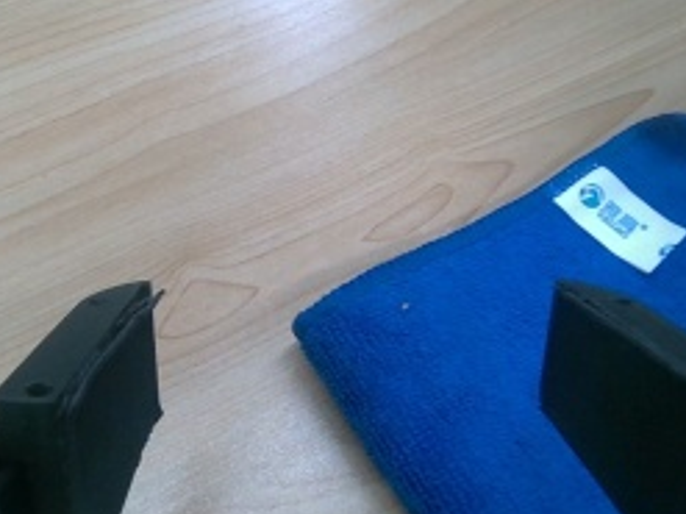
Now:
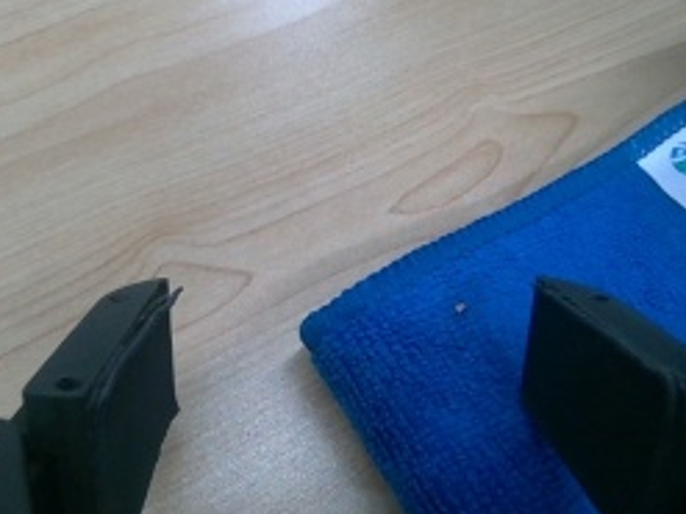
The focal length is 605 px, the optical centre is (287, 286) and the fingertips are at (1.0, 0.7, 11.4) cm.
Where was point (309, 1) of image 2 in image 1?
[303, 75]
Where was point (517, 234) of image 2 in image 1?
[456, 254]
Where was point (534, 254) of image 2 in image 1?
[470, 269]
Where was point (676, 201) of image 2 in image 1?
[583, 229]
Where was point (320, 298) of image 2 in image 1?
[307, 302]
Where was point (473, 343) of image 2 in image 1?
[416, 331]
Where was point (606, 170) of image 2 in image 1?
[529, 206]
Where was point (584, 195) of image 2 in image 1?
[511, 225]
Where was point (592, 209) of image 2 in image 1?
[517, 236]
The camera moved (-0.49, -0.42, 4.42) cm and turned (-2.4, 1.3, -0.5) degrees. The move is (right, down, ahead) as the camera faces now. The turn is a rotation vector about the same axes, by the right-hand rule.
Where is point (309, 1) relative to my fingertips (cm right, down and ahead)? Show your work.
In image 1: (303, 75)
Lens distortion: small
With the camera's turn undone = (303, 75) rotated by (2.4, -1.3, 0.5) degrees = (291, 46)
Disparity in y = 46 - 1 = 45 px
Pixels from centre = 46 - 286 = -240 px
Depth = (focal length * move down - pixels from centre * move ahead) / disparity = (605 * (-0.42) - (-240) * 4.42) / 45 = (-254.1 - (-1060.8)) / 45 = 806.7 / 45 = 17.9 cm
Right of the camera = (x - centre x) * depth / focal length = (309 - 287) * 17.9 / 605 = 0.7 cm
Down from the camera = (y - centre y) * depth / focal length = (1 - 286) * 17.9 / 605 = -8.4 cm
Offset = (right, down, depth) - fingertips = (0.7, -8.4, 17.9) - (1.0, 0.7, 11.4) = (-0.3, -9.1, 6.5) cm
Between the fingers? no
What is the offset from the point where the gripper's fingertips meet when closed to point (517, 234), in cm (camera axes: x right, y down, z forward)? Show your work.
In image 1: (456, 254)
Lens distortion: small
With the camera's turn undone = (456, 254) rotated by (2.4, -1.3, 0.5) degrees = (442, 230)
Disparity in x = 442 - 517 = -75 px
Pixels from centre = 442 - 287 = 155 px
Depth = (focal length * move right - pixels from centre * move ahead) / disparity = (605 * (-0.49) - 155 * 4.42) / (-75) = (-296.45 - 685.1) / (-75) = -981.55 / (-75) = 13.1 cm
Right of the camera = (x - centre x) * depth / focal length = (517 - 287) * 13.1 / 605 = 5.0 cm
Down from the camera = (y - centre y) * depth / focal length = (234 - 286) * 13.1 / 605 = -1.1 cm
Offset = (right, down, depth) - fingertips = (5.0, -1.1, 13.1) - (1.0, 0.7, 11.4) = (4.0, -1.8, 1.7) cm
Between the fingers? no
